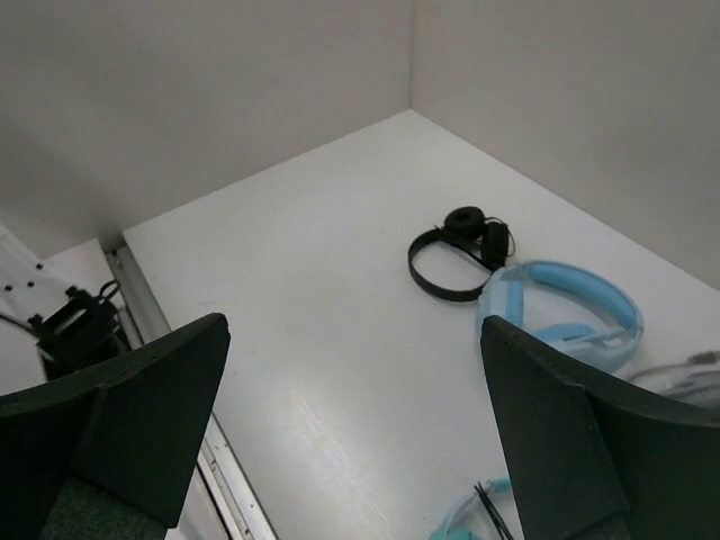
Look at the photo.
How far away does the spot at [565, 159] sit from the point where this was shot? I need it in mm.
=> 770 mm or so.
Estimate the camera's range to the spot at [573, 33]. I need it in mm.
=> Depth: 656 mm.
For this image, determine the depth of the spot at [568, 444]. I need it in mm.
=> 83 mm or so.
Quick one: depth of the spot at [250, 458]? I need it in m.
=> It's about 0.524 m away.
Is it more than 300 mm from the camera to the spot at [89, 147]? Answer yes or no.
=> Yes
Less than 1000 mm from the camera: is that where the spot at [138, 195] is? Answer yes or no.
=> Yes
